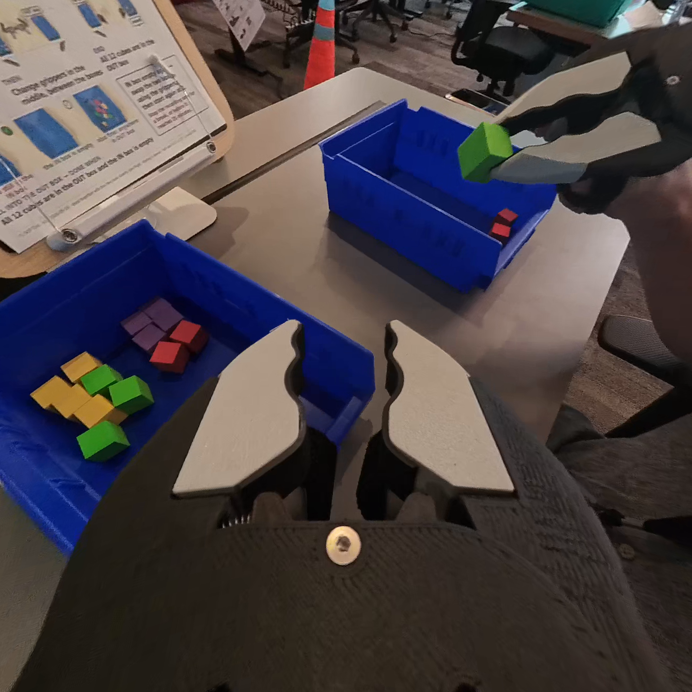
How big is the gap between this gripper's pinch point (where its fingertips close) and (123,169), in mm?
338

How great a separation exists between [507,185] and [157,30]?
1.615 ft

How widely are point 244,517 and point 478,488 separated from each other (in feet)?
0.170

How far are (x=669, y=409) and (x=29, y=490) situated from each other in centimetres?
75.0

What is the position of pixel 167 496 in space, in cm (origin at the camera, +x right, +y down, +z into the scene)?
(-3.7, 3.1, 6.1)

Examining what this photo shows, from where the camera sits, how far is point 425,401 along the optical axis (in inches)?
3.28

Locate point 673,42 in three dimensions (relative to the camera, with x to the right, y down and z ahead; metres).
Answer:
(0.202, -0.187, 0.179)

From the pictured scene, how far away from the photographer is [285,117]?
0.630m

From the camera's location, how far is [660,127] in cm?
17.7

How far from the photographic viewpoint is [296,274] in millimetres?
414

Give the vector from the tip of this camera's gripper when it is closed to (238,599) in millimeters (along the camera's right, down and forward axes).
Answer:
(-15, 48, -100)

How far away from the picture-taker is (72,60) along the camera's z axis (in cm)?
27.2

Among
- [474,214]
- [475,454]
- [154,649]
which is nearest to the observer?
[154,649]

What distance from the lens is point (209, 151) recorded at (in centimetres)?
35.6

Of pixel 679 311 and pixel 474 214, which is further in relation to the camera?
pixel 474 214

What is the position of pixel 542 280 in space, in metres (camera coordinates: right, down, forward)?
(0.295, -0.098, 0.437)

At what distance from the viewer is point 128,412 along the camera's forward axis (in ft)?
0.973

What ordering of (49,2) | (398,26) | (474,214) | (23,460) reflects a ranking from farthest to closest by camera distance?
1. (398,26)
2. (474,214)
3. (49,2)
4. (23,460)

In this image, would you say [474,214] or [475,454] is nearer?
[475,454]

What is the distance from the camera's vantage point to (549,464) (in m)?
0.067

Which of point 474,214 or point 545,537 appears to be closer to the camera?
point 545,537

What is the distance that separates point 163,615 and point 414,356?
0.283 ft

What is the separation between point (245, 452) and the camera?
0.070 metres

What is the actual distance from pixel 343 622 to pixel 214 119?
0.497 metres

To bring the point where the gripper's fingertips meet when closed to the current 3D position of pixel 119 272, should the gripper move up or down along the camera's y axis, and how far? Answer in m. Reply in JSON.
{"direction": "up", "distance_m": 0.067}

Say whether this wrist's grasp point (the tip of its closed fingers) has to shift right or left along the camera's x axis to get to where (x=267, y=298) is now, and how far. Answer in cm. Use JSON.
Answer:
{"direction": "left", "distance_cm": 7.3}

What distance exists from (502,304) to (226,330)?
37.5cm
